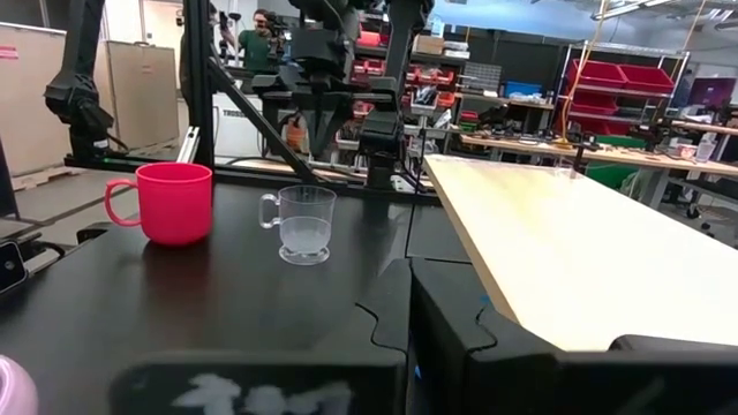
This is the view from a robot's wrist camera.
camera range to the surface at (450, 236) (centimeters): 62.4
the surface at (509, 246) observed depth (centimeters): 23.9
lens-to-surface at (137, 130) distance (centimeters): 329.4
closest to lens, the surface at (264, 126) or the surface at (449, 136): surface at (264, 126)
